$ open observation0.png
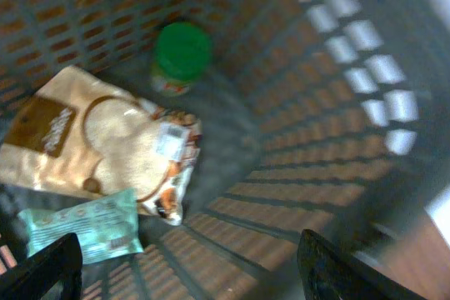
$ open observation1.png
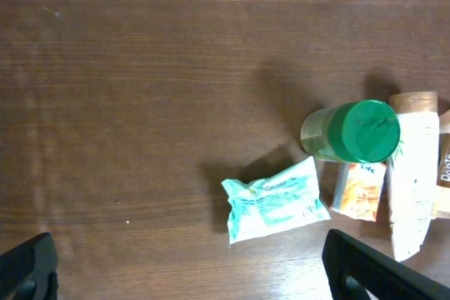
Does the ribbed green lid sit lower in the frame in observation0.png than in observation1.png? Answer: no
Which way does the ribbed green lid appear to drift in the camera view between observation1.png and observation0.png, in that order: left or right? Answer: left
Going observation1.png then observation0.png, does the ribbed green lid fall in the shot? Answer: no
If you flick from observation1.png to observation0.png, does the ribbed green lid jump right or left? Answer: left
